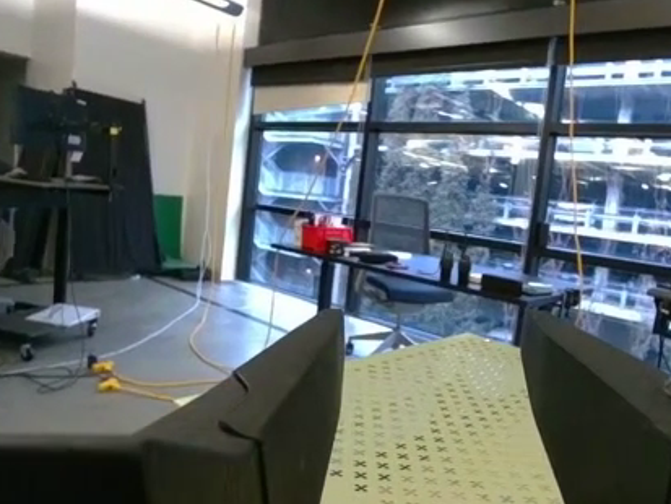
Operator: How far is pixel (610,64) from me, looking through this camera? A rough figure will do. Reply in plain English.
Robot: Around 3.1 m.
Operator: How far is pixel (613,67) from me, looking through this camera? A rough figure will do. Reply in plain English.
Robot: Around 3.1 m.
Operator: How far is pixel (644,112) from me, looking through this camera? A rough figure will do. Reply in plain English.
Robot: Around 3.0 m.
